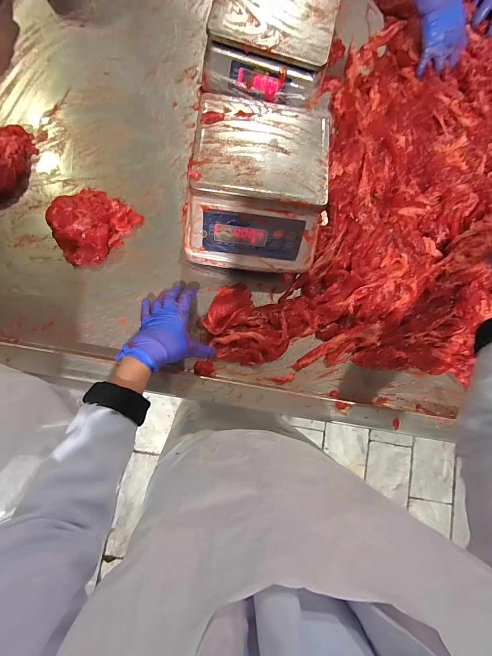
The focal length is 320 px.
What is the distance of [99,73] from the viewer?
2.129ft

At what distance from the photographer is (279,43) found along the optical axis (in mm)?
565

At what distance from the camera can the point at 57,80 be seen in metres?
0.639

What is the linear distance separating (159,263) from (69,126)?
0.337 meters

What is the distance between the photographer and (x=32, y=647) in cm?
18.7

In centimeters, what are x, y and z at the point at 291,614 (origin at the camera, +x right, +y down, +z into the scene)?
(2.1, 13.1, 14.5)

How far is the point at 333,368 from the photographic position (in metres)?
0.583

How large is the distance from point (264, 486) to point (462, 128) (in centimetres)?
73.8

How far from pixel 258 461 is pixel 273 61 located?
68.0 centimetres

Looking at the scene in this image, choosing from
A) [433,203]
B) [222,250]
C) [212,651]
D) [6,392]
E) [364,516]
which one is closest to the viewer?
[212,651]

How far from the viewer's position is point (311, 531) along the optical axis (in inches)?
7.55

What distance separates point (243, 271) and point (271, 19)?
17.68 inches

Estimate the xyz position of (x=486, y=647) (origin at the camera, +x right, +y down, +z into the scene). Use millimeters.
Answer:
(107, 142, 141)

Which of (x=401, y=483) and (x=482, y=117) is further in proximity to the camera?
(x=401, y=483)

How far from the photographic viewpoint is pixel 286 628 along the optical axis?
139 millimetres

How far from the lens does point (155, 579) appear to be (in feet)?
0.587

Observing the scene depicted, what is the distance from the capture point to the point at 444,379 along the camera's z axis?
1.915 feet

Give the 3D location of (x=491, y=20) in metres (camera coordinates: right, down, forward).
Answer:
(0.496, -0.621, 0.640)

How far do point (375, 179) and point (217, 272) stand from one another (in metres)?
0.358

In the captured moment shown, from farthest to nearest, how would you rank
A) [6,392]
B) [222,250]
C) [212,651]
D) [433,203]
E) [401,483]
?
[401,483]
[433,203]
[222,250]
[6,392]
[212,651]

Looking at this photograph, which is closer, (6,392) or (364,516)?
(364,516)

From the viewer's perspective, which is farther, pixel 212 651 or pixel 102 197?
pixel 102 197

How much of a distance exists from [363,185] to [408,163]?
3.68 inches
